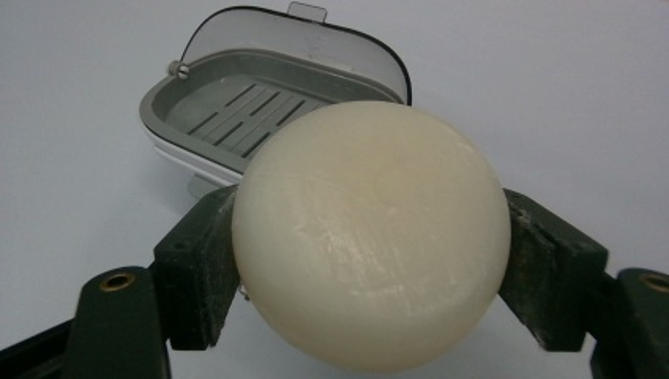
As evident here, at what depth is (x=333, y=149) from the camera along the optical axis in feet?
0.236

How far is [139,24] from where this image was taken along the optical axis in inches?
11.58

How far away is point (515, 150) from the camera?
7.21 inches

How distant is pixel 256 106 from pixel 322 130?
0.114 metres

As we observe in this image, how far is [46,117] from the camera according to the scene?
0.247 meters

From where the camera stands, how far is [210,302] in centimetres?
6.8

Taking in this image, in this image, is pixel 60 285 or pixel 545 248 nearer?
pixel 545 248

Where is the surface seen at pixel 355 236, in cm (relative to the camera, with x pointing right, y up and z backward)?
(0.4, -0.9, -6.3)

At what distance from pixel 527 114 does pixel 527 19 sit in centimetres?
8.8

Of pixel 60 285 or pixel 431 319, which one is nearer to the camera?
pixel 431 319

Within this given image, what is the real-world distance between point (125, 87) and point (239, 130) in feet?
0.480

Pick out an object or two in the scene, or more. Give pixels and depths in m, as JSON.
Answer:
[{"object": "round cream soap bar", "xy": [371, 237], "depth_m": 0.063}, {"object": "soap dish", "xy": [237, 111], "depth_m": 0.176}]

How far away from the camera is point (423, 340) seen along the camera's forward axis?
59mm

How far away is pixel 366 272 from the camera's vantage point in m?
0.061

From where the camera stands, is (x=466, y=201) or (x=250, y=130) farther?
(x=250, y=130)

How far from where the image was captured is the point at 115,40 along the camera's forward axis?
28.5 cm

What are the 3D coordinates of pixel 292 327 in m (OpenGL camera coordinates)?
(-0.008, -0.025, -0.063)

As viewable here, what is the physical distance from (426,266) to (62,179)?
24.2 cm
